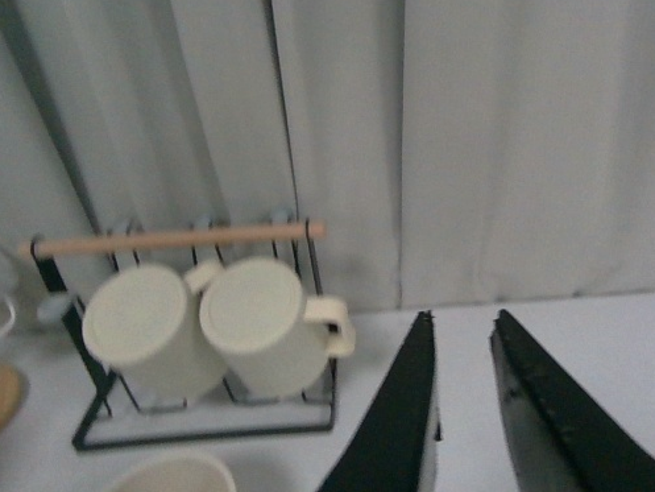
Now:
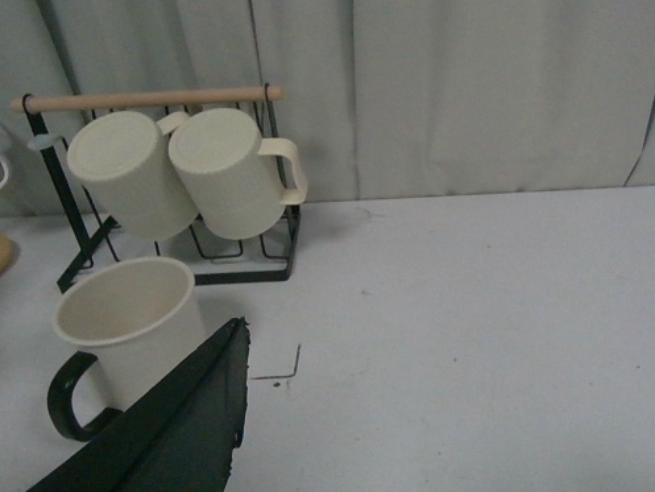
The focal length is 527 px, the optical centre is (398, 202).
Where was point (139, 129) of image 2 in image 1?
[165, 292]
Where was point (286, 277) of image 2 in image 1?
[330, 427]
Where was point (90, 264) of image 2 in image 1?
[107, 413]
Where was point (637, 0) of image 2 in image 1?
out of view
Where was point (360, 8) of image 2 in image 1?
[411, 128]
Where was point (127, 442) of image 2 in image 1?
on the gripper
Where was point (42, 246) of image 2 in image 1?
[53, 376]
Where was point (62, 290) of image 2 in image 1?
[78, 452]
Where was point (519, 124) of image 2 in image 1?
[582, 234]
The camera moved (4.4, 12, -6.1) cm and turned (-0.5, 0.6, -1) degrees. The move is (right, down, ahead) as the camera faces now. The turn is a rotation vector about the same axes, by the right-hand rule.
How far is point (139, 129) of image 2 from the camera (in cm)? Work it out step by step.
Match in image 1: (165, 292)
Lens distortion: small
Corrected for the turn = (165, 292) rotated by (0.5, -0.6, 1) degrees = (157, 284)
Shift in y = 284 − 129 = 155 px
Pixels from centre = 284 − 202 = 82 px
Depth = (focal length × move down − pixels from centre × move ahead) ÷ shift = (527 × 12 − 82 × (-6.1)) ÷ 155 = (6324 − (-500.2)) ÷ 155 = 6824.2 ÷ 155 = 44.0 cm
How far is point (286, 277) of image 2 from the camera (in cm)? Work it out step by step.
Match in image 1: (330, 427)
Lens distortion: small
Corrected for the turn = (330, 427) rotated by (0.5, -0.6, 1) degrees = (321, 421)
Shift in y = 421 − 277 = 144 px
Pixels from centre = 421 − 202 = 219 px
Depth = (focal length × move down − pixels from centre × move ahead) ÷ shift = (527 × 12 − 219 × (-6.1)) ÷ 144 = (6324 − (-1335.9)) ÷ 144 = 7659.9 ÷ 144 = 53.2 cm
